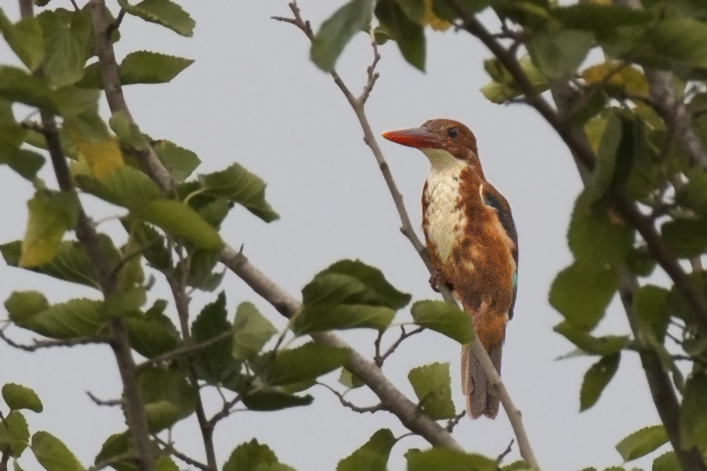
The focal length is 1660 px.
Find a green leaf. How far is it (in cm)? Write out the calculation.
Pixel: (353, 287)
Opposite edges: (305, 286), (410, 295)
Size in the image = √((410 - 305)² + (295 - 286)²) = 105 px
Real size ≈ 8.6 cm
Depth = focal length · real size / size in the image = 1660 · 8.6 / 105 = 136.0 cm
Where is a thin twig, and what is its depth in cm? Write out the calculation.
Pixel: (189, 348)
Opposite edges: (137, 368), (244, 323)
Size in the image = √((244 - 137)² + (368 - 323)²) = 116 px
Real size ≈ 9.3 cm
Depth = focal length · real size / size in the image = 1660 · 9.3 / 116 = 133.1 cm
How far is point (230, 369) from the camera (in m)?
1.36
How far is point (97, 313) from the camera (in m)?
1.33
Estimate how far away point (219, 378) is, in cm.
136.3
